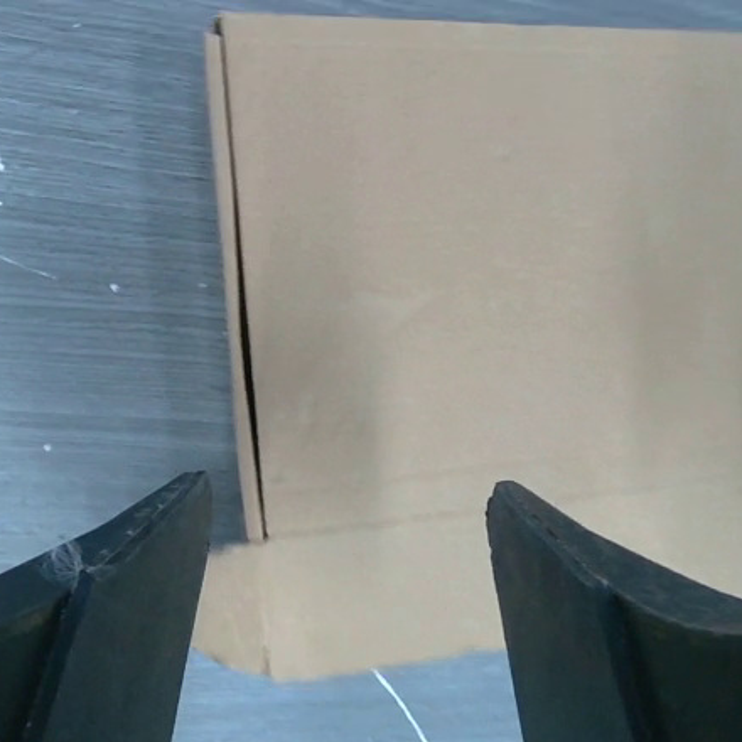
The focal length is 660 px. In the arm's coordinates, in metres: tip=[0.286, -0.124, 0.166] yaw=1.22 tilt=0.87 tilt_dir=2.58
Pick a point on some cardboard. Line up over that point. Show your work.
Cardboard: pixel (533, 257)
Where the gripper would land: (286, 446)
Gap right in the image ~ 0.092 m
Gap up in the image ~ 0.071 m
Image right, in the arm's axes = (cos(yaw), sin(yaw)) = (cos(1.22), sin(1.22)) = (0.344, 0.939)
Image up, in the arm's axes = (-sin(yaw), cos(yaw)) = (-0.939, 0.344)
Move = gap right * image right + gap up * image up = 0.092 * (0.344, 0.939) + 0.071 * (-0.939, 0.344) = (-0.035, 0.111) m
Target = tip + move = (0.286, -0.124) + (-0.035, 0.111) = (0.251, -0.013) m
Length of the move = sqrt((-0.035)**2 + 0.111**2) = 0.116 m
Already lined up (within 0.02 m)? 0.116 >= 0.02, so no
